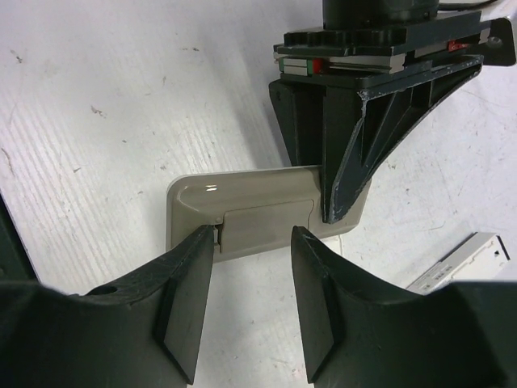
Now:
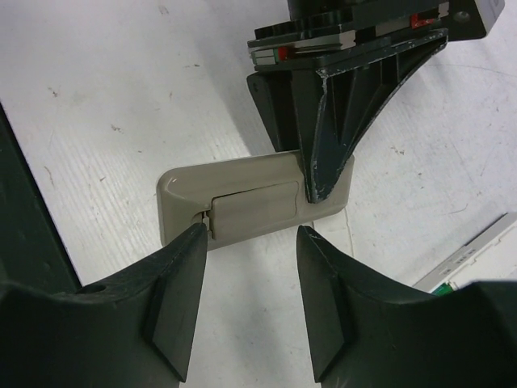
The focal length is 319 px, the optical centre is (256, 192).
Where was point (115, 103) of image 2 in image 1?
[96, 80]
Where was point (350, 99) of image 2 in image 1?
[381, 117]
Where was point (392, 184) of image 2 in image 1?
[382, 198]
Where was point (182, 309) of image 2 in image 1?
on the gripper
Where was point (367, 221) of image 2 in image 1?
[357, 234]
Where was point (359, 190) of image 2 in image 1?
hidden
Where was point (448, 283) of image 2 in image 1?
hidden
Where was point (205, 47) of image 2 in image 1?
[206, 29]
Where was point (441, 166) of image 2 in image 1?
[426, 184]
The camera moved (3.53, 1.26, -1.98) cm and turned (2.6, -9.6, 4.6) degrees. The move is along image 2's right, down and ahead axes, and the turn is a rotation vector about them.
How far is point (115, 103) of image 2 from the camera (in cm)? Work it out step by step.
Same point in image 1: (96, 80)
Lens distortion: small
Corrected for the turn = (96, 80) rotated by (-2.6, 9.6, -4.6) degrees = (153, 113)
Parallax in x = 153 - 115 = 38 px
Pixels from centre = 153 - 256 = -103 px
Depth = (focal length * move right - pixels from centre * move ahead) / parallax = (319 * 3.53 - (-103) * (-1.98)) / 38 = (1126.07 - 203.94) / 38 = 922.13 / 38 = 24.3 cm
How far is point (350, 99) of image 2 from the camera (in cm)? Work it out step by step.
Same point in image 1: (381, 117)
Lens distortion: small
Corrected for the turn = (381, 117) rotated by (-2.6, 9.6, -4.6) degrees = (439, 114)
Parallax in x = 439 - 350 = 89 px
Pixels from centre = 439 - 256 = 183 px
Depth = (focal length * move right - pixels from centre * move ahead) / parallax = (319 * 3.53 - 183 * (-1.98)) / 89 = (1126.07 - (-362.34)) / 89 = 1488.41 / 89 = 16.7 cm
